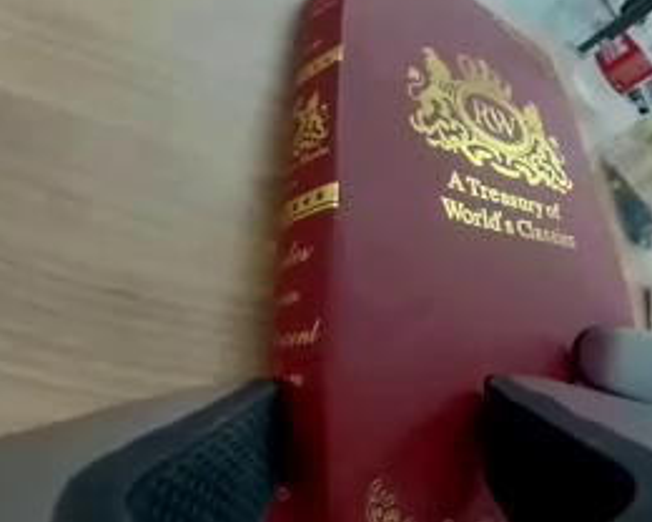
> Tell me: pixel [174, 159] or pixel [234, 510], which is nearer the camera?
pixel [234, 510]
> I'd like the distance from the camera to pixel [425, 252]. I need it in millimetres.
115 millimetres
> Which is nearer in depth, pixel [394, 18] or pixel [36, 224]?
pixel [36, 224]
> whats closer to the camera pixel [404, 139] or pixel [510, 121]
pixel [404, 139]
